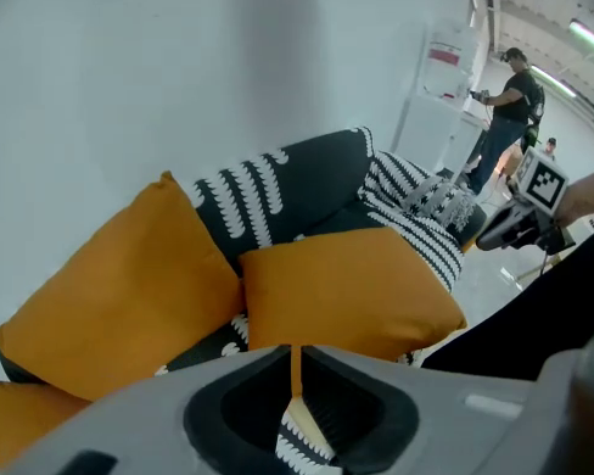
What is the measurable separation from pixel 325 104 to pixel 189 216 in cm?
57.5

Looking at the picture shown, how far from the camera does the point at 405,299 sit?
37.2 centimetres

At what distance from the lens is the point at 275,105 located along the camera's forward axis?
1.506ft

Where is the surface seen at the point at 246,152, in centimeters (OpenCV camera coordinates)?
(-13.9, -23.7, 48.6)

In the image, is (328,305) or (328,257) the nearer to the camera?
(328,305)

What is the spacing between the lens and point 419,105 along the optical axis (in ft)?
2.803

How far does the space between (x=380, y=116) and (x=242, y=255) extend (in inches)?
36.87

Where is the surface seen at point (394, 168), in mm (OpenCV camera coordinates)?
(438, -318, 757)

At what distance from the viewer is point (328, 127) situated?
2.095ft

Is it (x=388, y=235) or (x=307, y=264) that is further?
(x=388, y=235)

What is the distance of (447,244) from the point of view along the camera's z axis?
0.658m

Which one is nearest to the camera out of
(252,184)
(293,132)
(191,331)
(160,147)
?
(160,147)

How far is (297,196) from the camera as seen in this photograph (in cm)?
59.9

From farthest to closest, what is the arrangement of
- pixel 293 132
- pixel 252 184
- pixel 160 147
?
pixel 293 132
pixel 252 184
pixel 160 147

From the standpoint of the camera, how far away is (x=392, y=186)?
78.4 cm

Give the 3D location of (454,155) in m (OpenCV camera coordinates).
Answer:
(1.662, -0.920, 1.539)

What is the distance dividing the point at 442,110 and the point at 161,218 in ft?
4.401

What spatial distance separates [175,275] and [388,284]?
1.498 feet

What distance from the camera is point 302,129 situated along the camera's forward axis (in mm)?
568

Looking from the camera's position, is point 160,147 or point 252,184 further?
point 252,184

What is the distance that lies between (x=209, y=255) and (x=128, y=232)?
15.2 cm

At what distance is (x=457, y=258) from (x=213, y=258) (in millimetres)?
904

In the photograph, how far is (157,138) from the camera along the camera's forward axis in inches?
12.38
